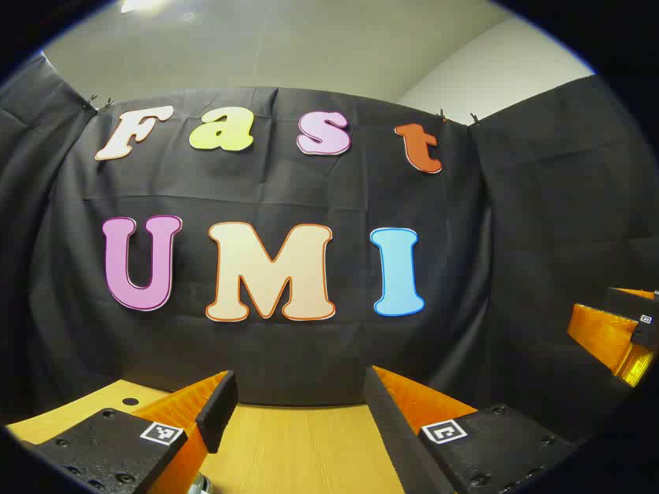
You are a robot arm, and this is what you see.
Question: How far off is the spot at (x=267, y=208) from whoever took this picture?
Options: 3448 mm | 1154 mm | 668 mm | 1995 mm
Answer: 668 mm

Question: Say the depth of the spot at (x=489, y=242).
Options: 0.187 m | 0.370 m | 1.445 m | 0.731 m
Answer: 0.731 m

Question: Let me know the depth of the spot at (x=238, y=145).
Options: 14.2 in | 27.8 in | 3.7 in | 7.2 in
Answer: 27.8 in

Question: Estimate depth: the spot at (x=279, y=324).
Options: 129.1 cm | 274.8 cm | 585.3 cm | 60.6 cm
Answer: 60.6 cm

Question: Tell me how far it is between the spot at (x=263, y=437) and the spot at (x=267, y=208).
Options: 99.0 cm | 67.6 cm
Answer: 67.6 cm

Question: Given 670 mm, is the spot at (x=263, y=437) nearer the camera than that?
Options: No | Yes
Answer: Yes

